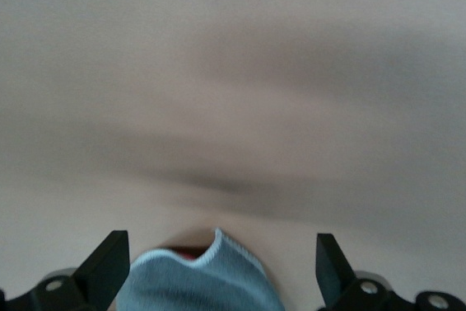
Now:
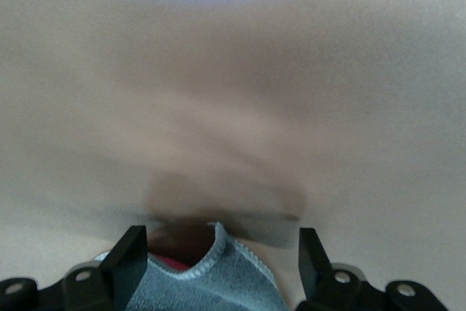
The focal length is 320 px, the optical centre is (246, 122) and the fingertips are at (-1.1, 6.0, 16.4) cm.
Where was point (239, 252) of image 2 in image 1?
[232, 248]
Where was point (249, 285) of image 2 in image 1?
[240, 269]
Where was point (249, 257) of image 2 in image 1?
[241, 251]
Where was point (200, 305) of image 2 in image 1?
[211, 289]
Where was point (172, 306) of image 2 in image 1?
[192, 288]
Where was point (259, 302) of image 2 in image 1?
[249, 281]
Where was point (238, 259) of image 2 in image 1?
[232, 252]
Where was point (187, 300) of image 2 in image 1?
[201, 284]
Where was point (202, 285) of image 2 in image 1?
[207, 270]
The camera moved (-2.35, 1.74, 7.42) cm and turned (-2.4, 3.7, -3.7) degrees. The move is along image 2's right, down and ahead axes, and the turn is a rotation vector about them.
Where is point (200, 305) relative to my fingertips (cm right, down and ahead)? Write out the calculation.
In image 1: (211, 289)
Lens distortion: small
Corrected for the turn = (211, 289) rotated by (2.4, -3.7, 3.7) degrees = (181, 271)
Disparity in y = 271 - 305 = -34 px
Pixels from centre = 271 - 122 = 149 px
Depth = (focal length * move down - pixels from centre * move ahead) / disparity = (320 * 1.74 - 149 * 7.42) / (-34) = (556.8 - 1105.58) / (-34) = -548.78 / (-34) = 16.1 cm
Right of the camera = (x - centre x) * depth / focal length = (200 - 246) * 16.1 / 320 = -2.3 cm
Down from the camera = (y - centre y) * depth / focal length = (305 - 122) * 16.1 / 320 = 9.2 cm
Offset = (right, down, depth) - fingertips = (-2.3, 9.2, 16.1) - (-1.1, 6.0, 16.4) = (-1.2, 3.2, -0.3) cm
Would the fingertips close on that exact spot? no
